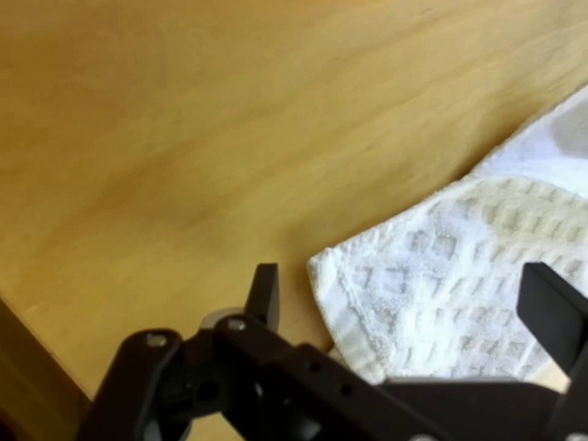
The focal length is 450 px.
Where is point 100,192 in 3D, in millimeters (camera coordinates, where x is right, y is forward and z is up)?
(-59, 142, 9)

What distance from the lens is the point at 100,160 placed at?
0.138m

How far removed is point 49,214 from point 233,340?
72 millimetres

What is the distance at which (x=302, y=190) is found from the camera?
0.171 m

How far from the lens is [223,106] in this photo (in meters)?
0.146

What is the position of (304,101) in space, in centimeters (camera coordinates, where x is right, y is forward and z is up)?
(0.4, 15.7, 4.1)

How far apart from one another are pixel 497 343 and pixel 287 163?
6.81 inches

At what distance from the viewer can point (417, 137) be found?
0.184 meters

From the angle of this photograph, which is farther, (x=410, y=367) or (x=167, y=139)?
(x=410, y=367)

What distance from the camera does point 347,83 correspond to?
161 mm

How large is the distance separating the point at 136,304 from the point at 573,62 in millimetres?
220

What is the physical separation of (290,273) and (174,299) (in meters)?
0.046

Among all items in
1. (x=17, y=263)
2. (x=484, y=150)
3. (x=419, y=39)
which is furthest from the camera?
(x=484, y=150)

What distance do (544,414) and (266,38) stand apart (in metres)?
0.126

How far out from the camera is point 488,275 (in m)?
0.229

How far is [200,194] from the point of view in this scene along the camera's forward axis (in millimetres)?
155

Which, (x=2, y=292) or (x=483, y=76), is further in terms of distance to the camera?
(x=483, y=76)

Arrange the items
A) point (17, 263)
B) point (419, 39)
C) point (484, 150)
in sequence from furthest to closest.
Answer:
point (484, 150)
point (419, 39)
point (17, 263)

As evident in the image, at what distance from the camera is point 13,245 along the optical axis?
0.451 ft

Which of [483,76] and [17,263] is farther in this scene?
[483,76]

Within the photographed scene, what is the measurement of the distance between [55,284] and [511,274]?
21.3 cm

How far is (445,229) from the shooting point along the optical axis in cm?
20.2

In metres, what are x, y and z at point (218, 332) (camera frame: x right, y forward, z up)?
(-0.019, 0.113, -0.028)
